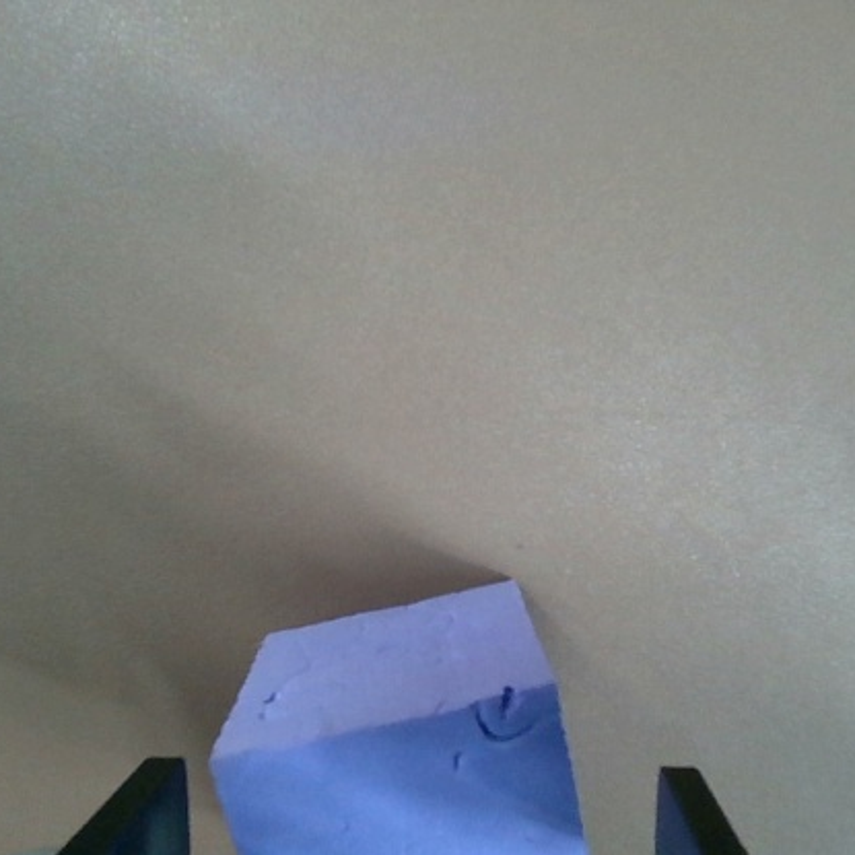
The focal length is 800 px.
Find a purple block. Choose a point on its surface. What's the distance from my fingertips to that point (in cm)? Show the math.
Where the fingertips would meet: pixel (424, 805), depth ≈ 16.4 cm
Purple block: pixel (392, 771), depth ≈ 13.3 cm
Forward = object depth − fingertip depth = 13.3 − 16.4 = -3.1 cm
Right of the fingertips ≈ -0.3 cm
Down from the fingertips ≈ -1.8 cm
Straight-line distance = √(forward² + right² + down²) = √((-3.1)² + (-0.3)² + (-1.8)²) = 3.6 cm
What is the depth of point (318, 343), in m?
0.18
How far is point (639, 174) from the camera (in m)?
0.18
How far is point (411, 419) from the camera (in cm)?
18.2
